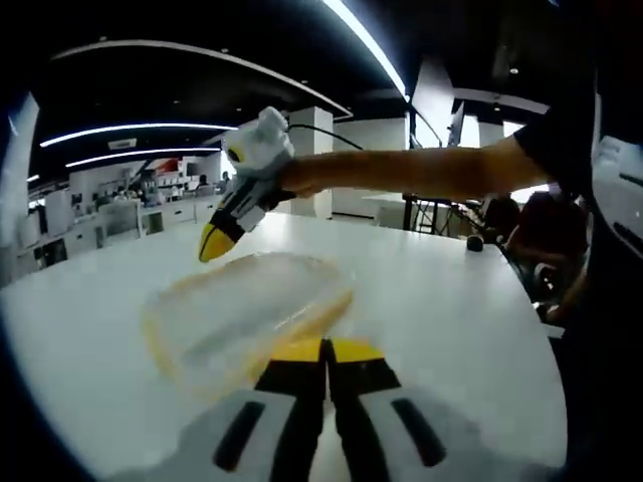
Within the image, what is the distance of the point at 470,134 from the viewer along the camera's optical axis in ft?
11.75

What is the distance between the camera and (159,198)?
2.28 meters

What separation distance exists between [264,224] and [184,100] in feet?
13.62

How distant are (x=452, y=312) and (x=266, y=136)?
34.9cm

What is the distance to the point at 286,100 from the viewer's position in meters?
3.91

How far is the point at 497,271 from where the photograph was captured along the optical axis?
382mm

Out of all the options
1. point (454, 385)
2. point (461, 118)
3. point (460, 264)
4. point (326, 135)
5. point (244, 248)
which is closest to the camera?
point (454, 385)

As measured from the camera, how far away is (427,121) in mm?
747

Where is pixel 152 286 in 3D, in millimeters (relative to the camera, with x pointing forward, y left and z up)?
(299, 332, -90)

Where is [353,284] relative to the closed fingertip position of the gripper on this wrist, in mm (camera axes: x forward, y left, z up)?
(236, -51, -27)

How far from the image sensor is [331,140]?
4.74 m

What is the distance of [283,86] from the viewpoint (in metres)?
3.21

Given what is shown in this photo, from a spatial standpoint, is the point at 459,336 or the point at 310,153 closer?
the point at 459,336

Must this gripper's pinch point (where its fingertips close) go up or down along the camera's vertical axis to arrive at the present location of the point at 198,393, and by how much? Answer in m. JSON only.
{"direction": "down", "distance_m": 0.090}

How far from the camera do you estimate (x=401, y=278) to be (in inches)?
14.99

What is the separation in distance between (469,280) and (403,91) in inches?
147.26

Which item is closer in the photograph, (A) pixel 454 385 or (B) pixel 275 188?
(A) pixel 454 385

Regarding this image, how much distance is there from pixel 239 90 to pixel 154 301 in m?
4.30

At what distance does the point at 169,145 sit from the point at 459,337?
24.826 feet

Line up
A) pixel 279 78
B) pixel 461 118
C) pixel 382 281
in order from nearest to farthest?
pixel 382 281
pixel 461 118
pixel 279 78

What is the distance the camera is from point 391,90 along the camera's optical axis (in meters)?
3.38

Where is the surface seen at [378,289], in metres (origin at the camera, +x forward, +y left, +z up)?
(0.342, -0.090, -0.084)

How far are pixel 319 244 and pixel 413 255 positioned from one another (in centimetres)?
25.2

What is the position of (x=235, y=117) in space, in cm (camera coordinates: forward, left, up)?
(450.3, 233.4, 318.3)

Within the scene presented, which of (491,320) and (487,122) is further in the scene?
(487,122)

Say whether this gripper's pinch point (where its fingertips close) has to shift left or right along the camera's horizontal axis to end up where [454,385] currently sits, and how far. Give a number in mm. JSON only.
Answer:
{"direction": "right", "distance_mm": 129}

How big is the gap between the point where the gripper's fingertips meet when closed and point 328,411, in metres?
0.09
